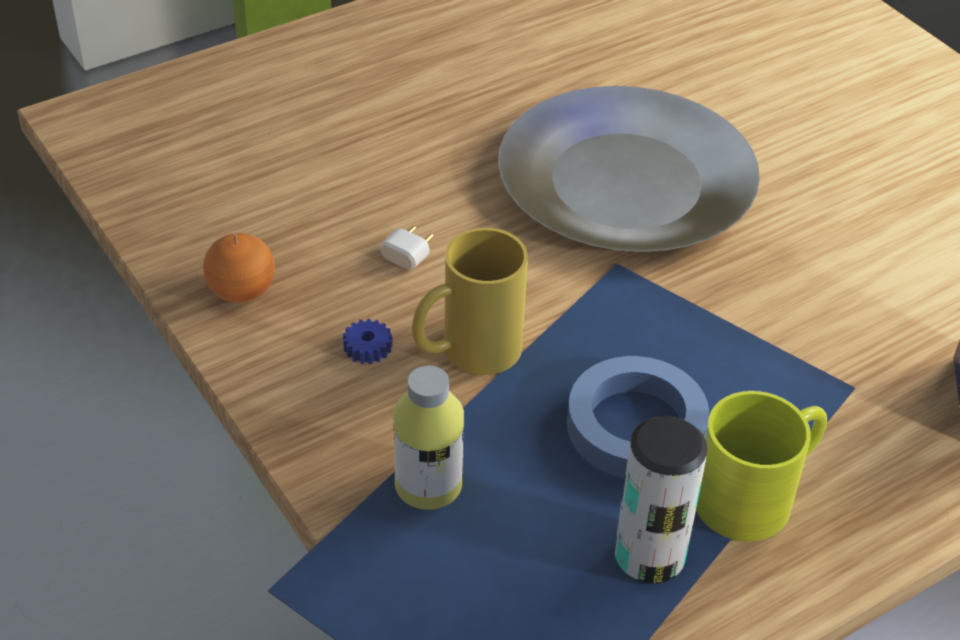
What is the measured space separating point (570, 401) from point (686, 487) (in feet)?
0.635

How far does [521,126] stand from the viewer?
1.467m

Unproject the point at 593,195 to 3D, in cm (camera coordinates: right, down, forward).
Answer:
(10.7, -11.8, 142.3)

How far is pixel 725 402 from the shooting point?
1.127 m

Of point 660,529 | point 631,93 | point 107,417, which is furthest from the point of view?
point 107,417

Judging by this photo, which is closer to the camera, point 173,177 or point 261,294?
point 261,294

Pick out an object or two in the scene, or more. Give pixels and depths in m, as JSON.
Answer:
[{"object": "plate", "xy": [629, 168], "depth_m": 1.453}, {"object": "plug", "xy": [405, 248], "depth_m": 1.337}]

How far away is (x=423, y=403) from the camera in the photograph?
3.569ft

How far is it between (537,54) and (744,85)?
219mm

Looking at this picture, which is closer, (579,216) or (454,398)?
(454,398)

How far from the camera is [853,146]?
1.492m

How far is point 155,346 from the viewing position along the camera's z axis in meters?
2.267

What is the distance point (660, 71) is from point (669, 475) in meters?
0.666

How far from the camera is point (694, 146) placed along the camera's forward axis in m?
1.473

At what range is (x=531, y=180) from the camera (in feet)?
4.674

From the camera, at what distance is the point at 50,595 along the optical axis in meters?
1.947

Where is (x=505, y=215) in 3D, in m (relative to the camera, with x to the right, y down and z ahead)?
(0.024, -0.098, 1.405)

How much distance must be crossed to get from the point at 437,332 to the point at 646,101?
0.372 meters
